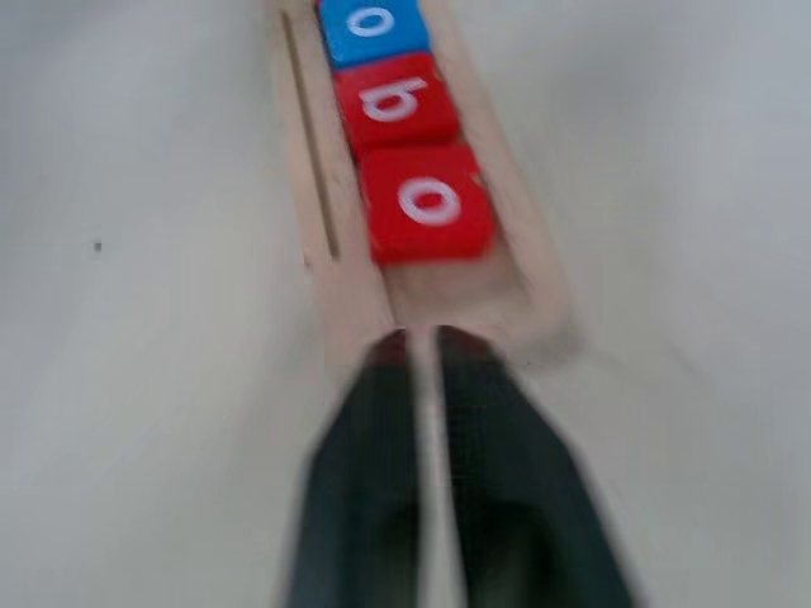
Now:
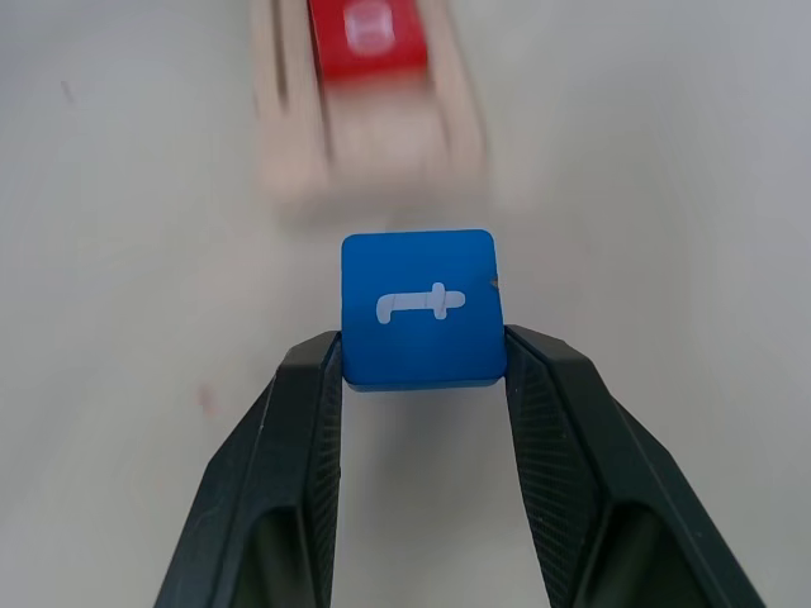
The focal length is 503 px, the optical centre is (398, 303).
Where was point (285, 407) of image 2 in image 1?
on the gripper
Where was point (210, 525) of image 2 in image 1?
on the gripper
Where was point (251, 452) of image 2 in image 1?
on the gripper
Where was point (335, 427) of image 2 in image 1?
on the gripper
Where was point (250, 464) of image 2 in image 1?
on the gripper
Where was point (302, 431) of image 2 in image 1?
on the gripper
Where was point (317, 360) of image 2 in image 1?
on the gripper
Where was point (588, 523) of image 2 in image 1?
on the gripper
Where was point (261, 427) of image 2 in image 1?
on the gripper
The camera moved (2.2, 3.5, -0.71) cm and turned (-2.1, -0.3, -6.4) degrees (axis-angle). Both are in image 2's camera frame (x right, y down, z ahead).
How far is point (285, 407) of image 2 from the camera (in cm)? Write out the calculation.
In image 1: it moves with the camera, so can't triangulate
Estimated depth ≈ 7.0 cm
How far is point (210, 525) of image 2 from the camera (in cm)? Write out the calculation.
In image 1: it moves with the camera, so can't triangulate
Estimated depth ≈ 5.8 cm
